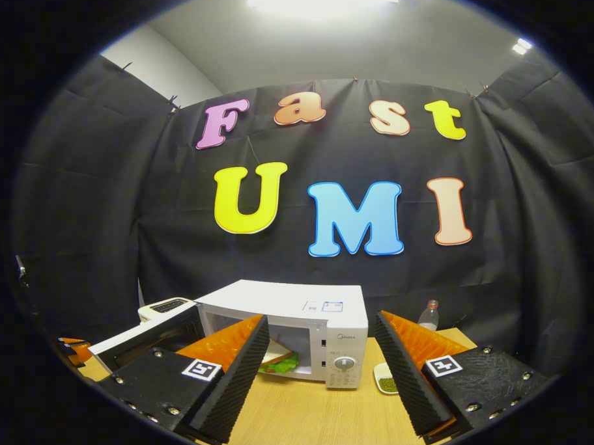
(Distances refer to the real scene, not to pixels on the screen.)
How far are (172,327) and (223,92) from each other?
112.49 inches

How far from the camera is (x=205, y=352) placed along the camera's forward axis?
87 millimetres

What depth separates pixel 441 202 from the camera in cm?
65.8

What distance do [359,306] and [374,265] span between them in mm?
300

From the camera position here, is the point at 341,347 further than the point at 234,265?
No

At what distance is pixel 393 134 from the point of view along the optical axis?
73.9cm

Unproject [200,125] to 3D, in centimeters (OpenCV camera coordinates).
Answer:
(-53.2, -58.5, 92.4)

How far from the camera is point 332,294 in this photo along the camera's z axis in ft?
1.77

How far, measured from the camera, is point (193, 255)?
83.5 cm

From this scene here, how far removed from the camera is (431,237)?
65.2cm

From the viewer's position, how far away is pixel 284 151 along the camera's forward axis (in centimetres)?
81.4

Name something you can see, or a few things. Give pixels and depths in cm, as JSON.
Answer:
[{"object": "white microwave oven", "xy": [317, 329], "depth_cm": 36.7}, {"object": "food", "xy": [276, 356], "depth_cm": 42.5}]

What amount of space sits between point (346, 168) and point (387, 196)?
0.19 metres

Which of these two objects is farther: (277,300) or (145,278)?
(145,278)

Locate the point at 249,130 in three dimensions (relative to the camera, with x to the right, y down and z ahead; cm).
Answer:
(-22.7, -48.1, 86.3)

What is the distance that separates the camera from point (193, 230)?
846mm

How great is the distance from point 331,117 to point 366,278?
30.37 inches

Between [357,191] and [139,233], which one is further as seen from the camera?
[139,233]
